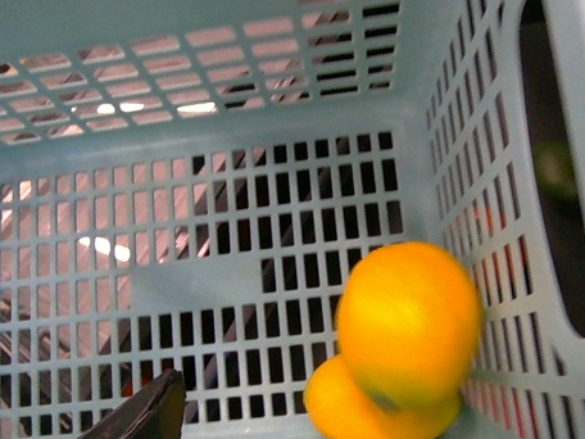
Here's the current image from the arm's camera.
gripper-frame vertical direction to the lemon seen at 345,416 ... Down.
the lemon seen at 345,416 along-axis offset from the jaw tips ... 12 cm.
